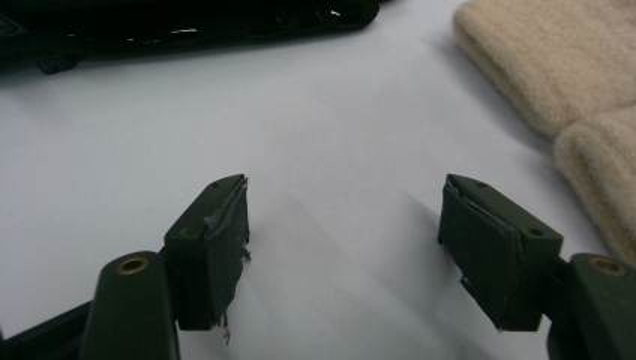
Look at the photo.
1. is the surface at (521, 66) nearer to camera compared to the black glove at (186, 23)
Yes
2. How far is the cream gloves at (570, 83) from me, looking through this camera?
Somewhere near 0.117 metres.
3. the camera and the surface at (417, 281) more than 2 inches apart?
Yes
